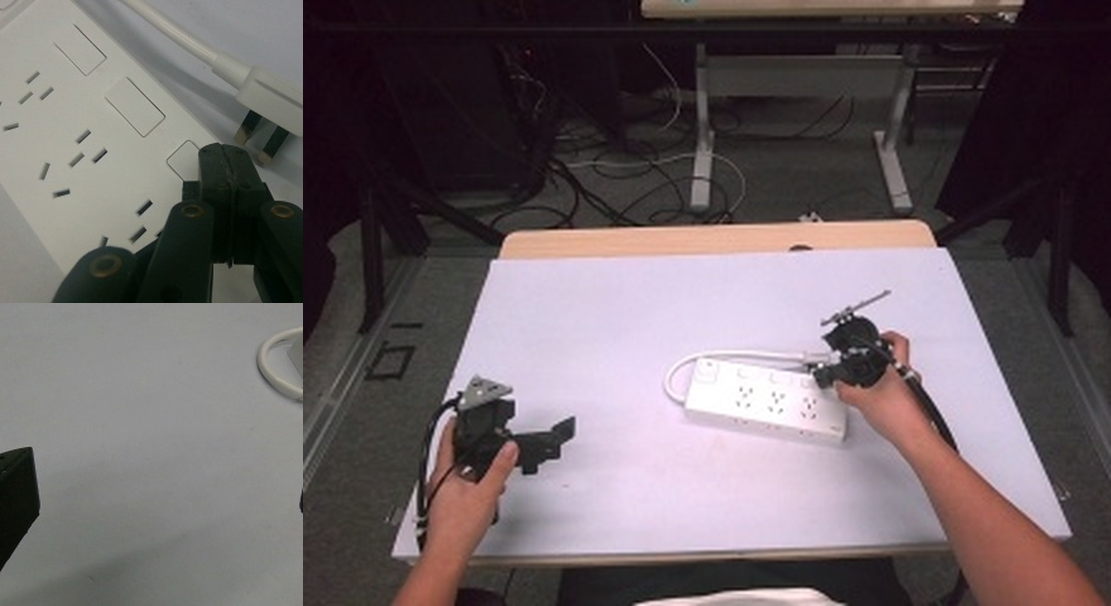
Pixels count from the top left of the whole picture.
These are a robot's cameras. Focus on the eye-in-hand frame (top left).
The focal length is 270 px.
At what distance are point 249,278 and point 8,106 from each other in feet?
0.43

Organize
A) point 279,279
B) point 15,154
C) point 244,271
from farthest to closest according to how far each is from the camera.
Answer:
1. point 15,154
2. point 244,271
3. point 279,279

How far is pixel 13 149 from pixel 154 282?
11.1cm

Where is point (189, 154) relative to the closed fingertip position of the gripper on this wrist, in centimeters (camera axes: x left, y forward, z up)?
(1.1, 0.2, 0.7)

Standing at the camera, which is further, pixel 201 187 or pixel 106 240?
pixel 106 240

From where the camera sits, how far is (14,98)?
0.475 feet

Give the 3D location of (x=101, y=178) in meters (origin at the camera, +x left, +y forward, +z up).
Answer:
(0.020, 0.122, -0.012)

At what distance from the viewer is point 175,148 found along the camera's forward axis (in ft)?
0.37

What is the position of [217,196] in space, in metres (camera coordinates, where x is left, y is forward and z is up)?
(-0.019, 0.075, -0.013)

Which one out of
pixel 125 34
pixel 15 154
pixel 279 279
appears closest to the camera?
pixel 279 279

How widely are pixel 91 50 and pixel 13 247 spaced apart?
10.9 centimetres

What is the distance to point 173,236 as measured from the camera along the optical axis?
6.3cm

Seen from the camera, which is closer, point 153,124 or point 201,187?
point 201,187

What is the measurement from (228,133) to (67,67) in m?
0.08

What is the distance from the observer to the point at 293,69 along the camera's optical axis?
5.21 inches

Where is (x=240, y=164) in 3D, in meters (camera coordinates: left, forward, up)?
(-0.028, 0.084, -0.004)

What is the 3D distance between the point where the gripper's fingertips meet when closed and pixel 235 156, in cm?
2.2

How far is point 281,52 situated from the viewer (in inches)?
5.37

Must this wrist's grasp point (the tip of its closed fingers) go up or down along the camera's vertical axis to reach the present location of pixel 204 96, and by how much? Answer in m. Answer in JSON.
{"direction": "up", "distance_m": 0.038}

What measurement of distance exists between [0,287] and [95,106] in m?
0.10

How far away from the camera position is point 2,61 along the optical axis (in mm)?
152

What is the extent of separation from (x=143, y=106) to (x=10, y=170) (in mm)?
68

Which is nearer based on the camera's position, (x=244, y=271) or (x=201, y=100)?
(x=244, y=271)

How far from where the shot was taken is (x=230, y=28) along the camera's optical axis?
0.485 ft

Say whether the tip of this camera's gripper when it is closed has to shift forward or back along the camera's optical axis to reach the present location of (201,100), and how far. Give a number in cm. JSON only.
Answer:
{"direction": "forward", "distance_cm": 3.4}

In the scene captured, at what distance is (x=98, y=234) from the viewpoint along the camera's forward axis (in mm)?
117

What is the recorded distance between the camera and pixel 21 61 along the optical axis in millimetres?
148
